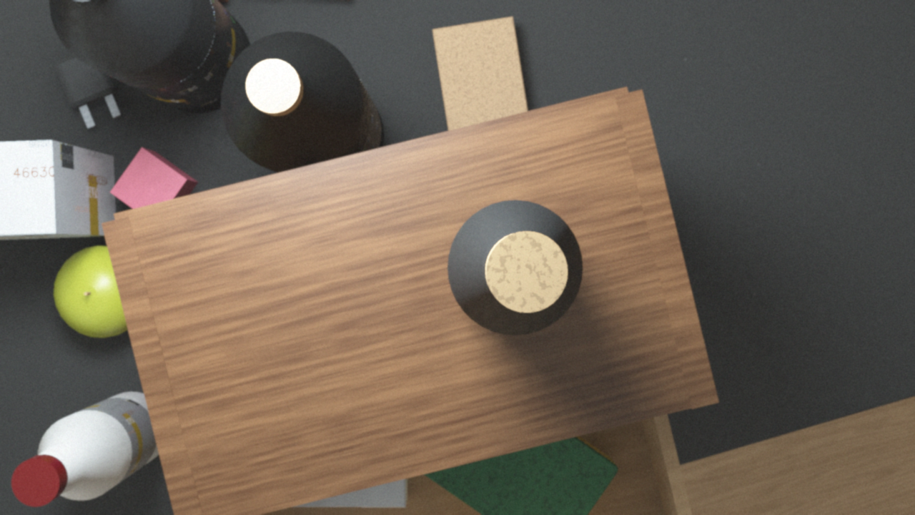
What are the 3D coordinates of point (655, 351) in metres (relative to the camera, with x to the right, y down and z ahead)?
(0.110, 0.052, 0.691)

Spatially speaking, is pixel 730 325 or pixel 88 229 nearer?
pixel 88 229

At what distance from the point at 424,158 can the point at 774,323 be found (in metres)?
0.43

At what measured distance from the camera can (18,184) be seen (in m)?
0.85

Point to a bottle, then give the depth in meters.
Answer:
(88, 452), 0.838 meters

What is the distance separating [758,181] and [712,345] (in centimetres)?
13.7

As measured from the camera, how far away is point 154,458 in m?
1.00

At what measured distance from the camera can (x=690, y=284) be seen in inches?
39.71

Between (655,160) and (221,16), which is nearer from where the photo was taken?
(655,160)

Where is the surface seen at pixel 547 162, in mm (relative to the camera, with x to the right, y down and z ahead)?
(50, -53, 690)

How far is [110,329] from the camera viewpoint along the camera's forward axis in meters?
0.96

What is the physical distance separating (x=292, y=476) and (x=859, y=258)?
0.54 m

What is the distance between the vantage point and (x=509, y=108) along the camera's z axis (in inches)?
38.44

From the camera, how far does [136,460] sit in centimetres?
91.1

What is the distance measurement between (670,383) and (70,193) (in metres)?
0.46

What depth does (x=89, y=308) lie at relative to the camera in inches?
37.17

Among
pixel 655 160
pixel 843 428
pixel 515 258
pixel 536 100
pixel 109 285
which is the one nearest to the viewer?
pixel 515 258

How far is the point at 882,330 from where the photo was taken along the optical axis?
3.310 feet
